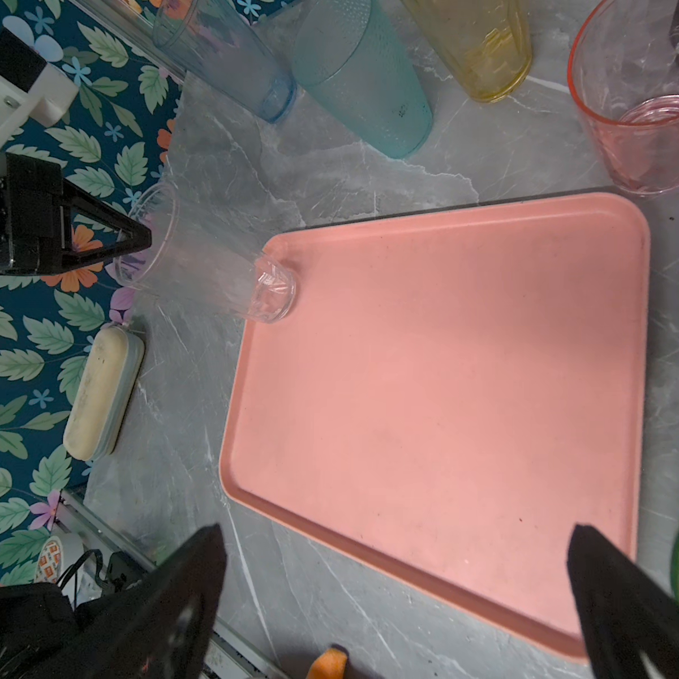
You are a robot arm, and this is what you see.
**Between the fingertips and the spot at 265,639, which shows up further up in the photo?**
the fingertips

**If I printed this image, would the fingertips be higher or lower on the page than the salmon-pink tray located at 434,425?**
lower

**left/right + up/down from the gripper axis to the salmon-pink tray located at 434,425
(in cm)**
3.7 centimeters right, 10.8 centimeters down

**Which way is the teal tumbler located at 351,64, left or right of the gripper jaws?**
left

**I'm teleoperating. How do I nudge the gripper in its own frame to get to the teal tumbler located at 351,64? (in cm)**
2.6 centimeters left, 12.4 centimeters up, 25.1 centimeters forward

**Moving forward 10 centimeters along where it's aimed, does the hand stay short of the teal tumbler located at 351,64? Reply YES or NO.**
YES

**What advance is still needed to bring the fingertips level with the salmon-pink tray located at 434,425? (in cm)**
17.5 centimeters

